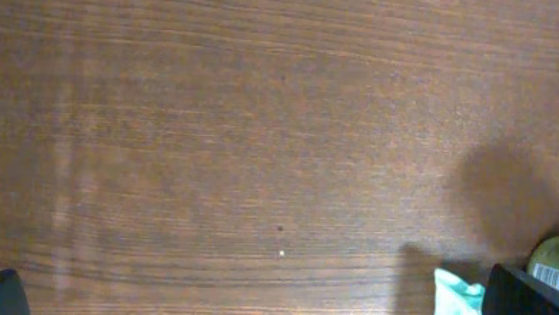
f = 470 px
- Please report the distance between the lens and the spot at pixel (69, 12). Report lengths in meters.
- About 0.303 m
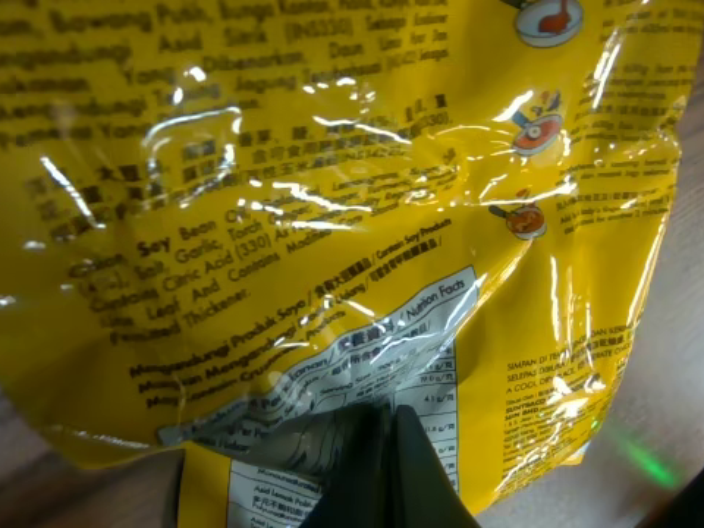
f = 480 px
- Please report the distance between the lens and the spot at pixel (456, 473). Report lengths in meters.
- About 0.101 m
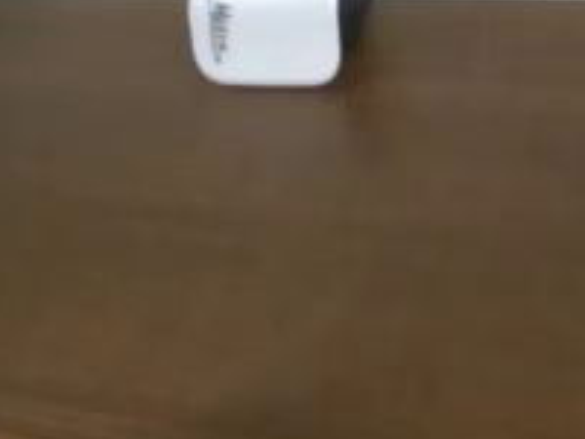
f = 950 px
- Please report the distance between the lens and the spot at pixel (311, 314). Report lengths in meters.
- About 0.390 m
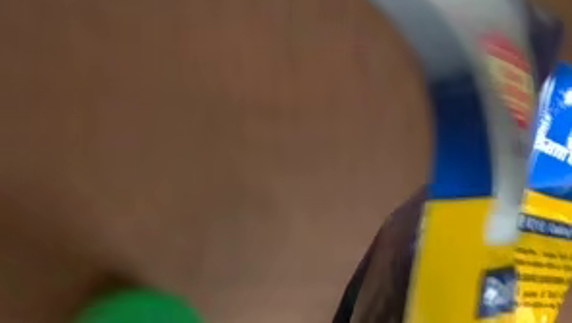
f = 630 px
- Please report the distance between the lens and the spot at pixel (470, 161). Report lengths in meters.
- About 0.069 m
